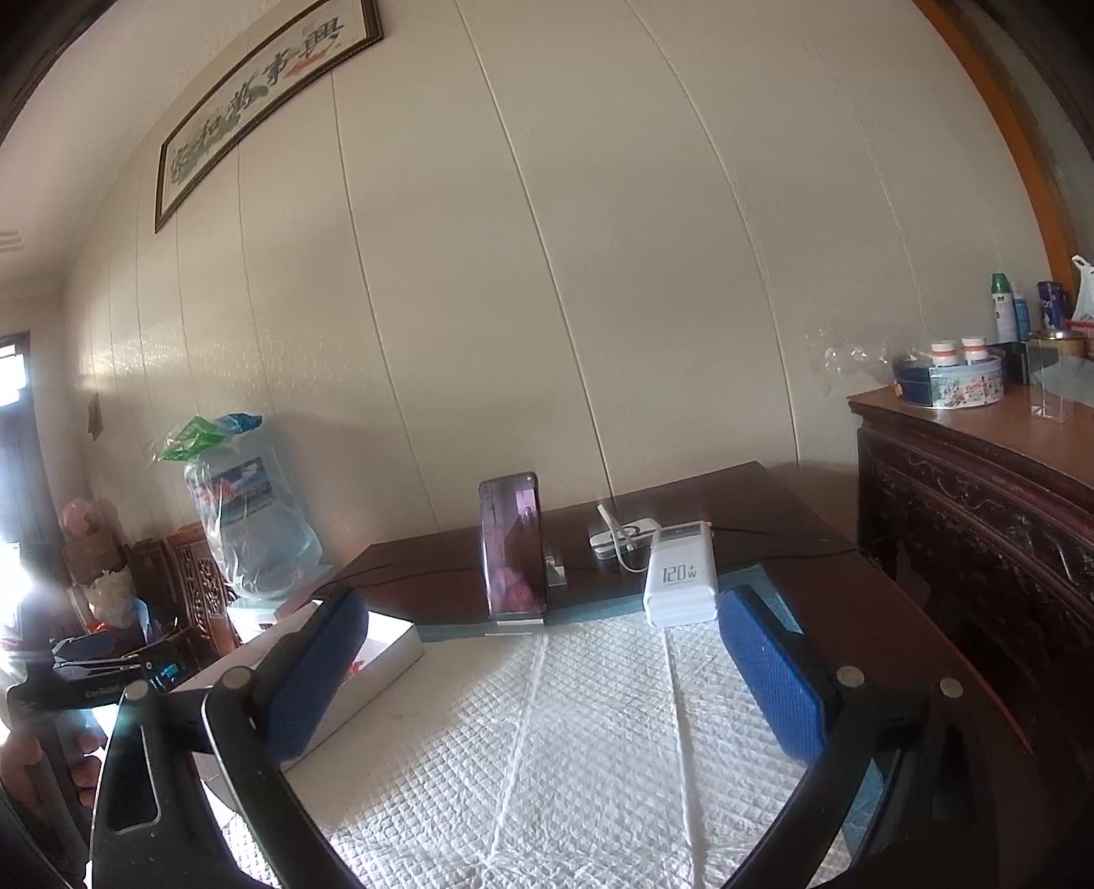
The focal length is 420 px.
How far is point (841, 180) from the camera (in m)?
0.552
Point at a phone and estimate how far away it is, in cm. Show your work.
Location: (514, 569)
Edges: (506, 476), (518, 616)
Apparent size = √((518 − 506)² + (616 − 476)²) = 141 px
Real size ≈ 15.6 cm
Depth = focal length × real size ÷ apparent size = 420 × 15.6 ÷ 141 = 46.5 cm
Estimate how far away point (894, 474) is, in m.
0.557
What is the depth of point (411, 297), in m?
0.794
